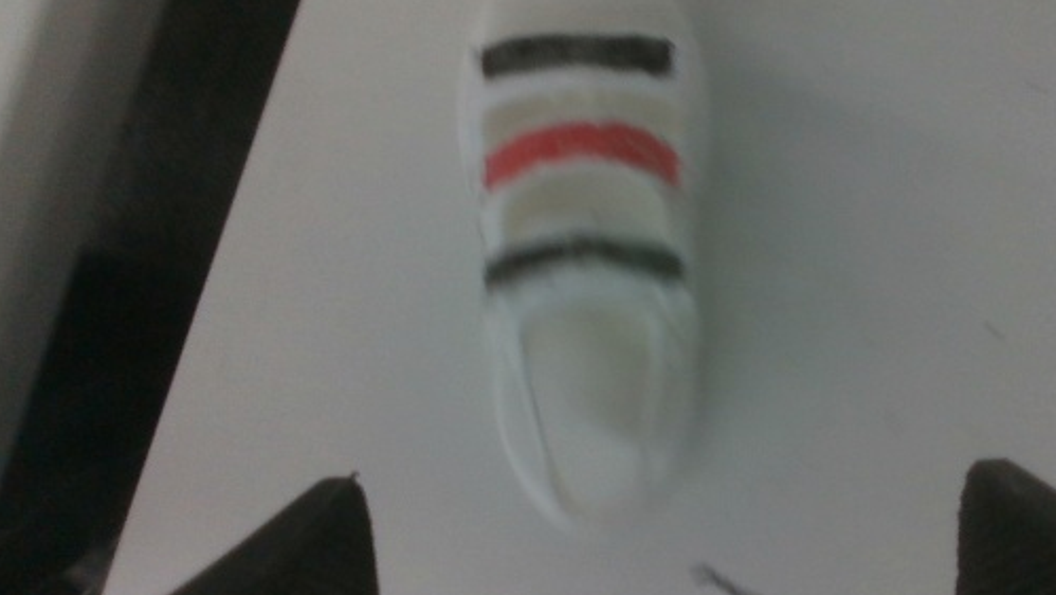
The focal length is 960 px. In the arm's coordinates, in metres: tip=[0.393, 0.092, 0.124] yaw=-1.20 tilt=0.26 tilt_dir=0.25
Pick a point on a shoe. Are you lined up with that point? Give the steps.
Shoe: at (587, 253)
Where the gripper would land: (647, 392)
Error right in the image ≈ -0.011 m
Error up in the image ≈ 0.030 m
Image right, in the arm's axes = (cos(yaw), sin(yaw)) = (cos(-1.20), sin(-1.20)) = (0.362, -0.932)
Image up, in the arm's axes = (-sin(yaw), cos(yaw)) = (0.932, 0.362)
Move = error right * image right + error up * image up = -0.011 * (0.362, -0.932) + 0.030 * (0.932, 0.362) = (0.024, 0.021) m
Goal = tip + move = (0.393, 0.092) + (0.024, 0.021) = (0.417, 0.113) m
Length of the move = sqrt(0.024^2 + 0.021^2) = 0.032 m
Lined up (within 0.02 m)? 0.032 >= 0.02, so no
